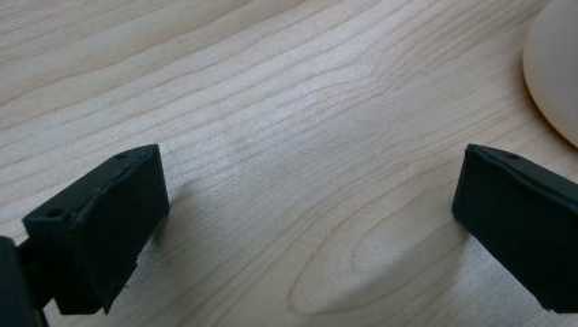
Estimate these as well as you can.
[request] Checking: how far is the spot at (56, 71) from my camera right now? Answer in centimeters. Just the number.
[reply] 11
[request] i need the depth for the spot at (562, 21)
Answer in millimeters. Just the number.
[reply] 121
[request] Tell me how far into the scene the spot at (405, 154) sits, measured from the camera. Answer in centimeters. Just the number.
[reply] 10
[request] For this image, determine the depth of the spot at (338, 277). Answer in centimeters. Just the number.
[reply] 9
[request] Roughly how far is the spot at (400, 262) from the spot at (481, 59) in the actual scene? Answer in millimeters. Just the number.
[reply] 90
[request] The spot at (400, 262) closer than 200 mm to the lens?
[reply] yes
